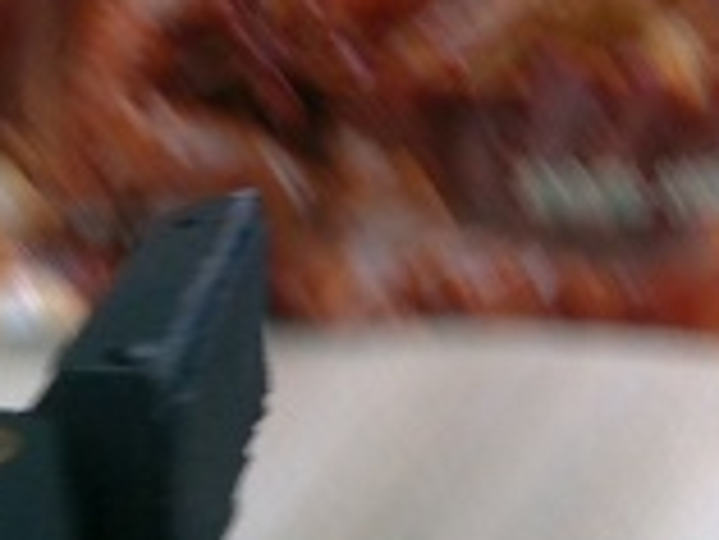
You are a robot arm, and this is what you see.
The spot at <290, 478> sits 18 cm from the camera.
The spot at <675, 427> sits 19 cm from the camera.
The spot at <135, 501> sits 7 cm from the camera.
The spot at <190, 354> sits 8 cm from the camera.
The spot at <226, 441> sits 9 cm from the camera.
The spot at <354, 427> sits 18 cm from the camera.
